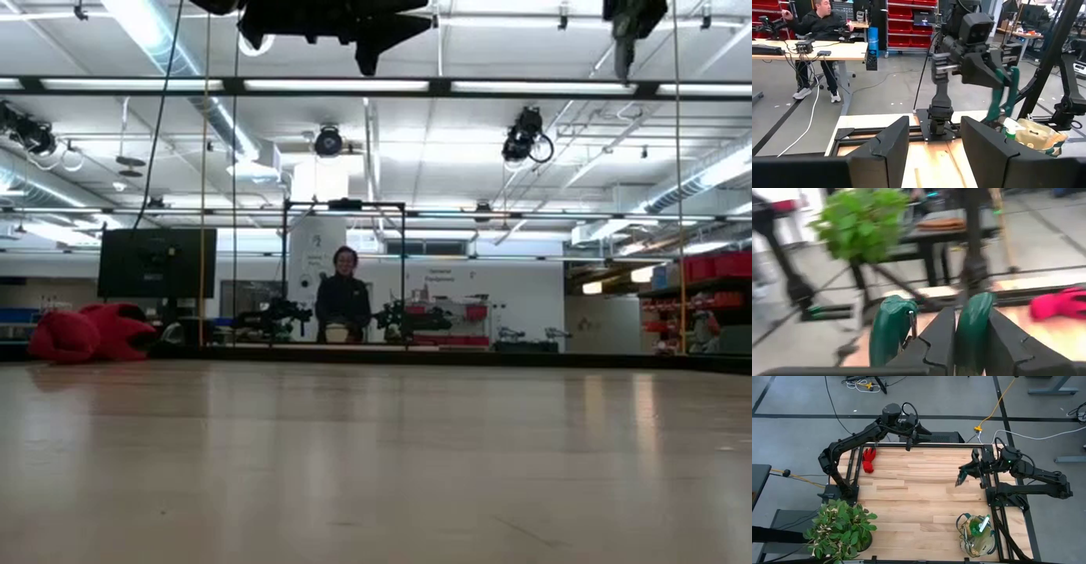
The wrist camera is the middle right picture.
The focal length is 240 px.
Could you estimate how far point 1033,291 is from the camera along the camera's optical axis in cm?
76.1

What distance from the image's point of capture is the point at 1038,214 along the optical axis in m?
5.162

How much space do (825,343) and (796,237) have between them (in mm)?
4366

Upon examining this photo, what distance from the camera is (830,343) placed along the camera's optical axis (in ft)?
7.521

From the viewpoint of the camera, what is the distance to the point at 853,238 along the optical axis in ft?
1.671

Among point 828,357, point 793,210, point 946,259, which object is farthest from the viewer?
point 793,210

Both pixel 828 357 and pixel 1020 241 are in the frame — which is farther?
pixel 1020 241

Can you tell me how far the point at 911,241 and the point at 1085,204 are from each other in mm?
5792

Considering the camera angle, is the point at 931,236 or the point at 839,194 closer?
the point at 839,194

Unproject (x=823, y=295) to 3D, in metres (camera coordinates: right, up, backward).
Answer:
(-1.277, -0.173, -3.399)

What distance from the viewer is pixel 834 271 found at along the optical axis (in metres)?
4.134

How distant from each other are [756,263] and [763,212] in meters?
2.489

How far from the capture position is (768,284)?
9.543ft

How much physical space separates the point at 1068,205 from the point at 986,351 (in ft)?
21.868

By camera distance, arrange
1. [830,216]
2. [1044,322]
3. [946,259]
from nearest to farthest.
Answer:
[830,216] < [1044,322] < [946,259]

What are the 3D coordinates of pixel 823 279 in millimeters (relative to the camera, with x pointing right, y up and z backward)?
(-1463, 44, -3889)

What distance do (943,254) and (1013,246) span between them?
2.548 metres

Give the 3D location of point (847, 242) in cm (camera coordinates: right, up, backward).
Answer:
(-14.0, 7.9, -49.1)

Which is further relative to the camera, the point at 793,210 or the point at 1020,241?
the point at 793,210

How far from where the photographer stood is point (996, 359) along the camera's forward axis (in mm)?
76

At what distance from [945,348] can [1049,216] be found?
18.713 feet

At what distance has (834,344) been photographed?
2.262m

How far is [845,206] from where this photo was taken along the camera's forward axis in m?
0.512
